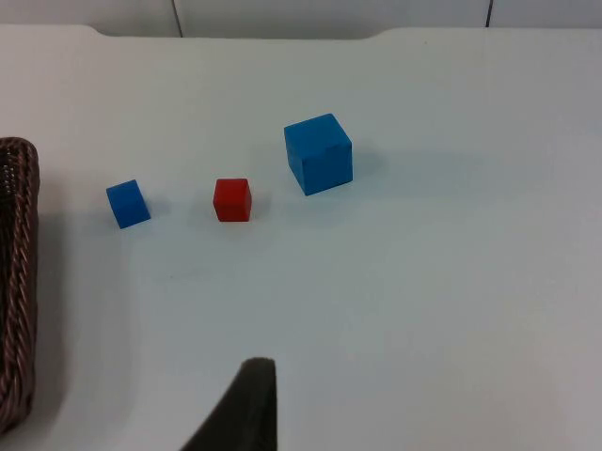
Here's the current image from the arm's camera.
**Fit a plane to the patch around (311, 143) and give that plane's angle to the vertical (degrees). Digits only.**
90

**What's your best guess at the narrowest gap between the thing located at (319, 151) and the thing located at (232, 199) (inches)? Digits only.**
1.8

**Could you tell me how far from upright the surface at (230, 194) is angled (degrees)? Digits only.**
84

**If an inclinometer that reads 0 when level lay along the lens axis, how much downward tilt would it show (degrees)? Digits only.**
48

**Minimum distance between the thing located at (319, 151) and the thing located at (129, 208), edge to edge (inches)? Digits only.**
5.4

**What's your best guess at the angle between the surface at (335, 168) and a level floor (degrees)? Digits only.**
90

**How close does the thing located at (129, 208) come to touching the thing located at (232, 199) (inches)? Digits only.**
2.5

